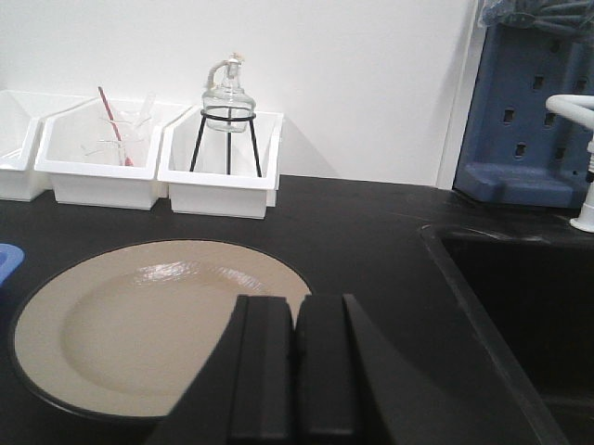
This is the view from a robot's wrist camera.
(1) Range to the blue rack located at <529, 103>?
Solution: 0.763 m.
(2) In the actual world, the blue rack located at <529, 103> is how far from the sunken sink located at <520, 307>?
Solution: 0.341 m.
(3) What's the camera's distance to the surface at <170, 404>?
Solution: 0.290 m.
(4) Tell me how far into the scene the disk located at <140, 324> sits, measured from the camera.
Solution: 0.376 m.
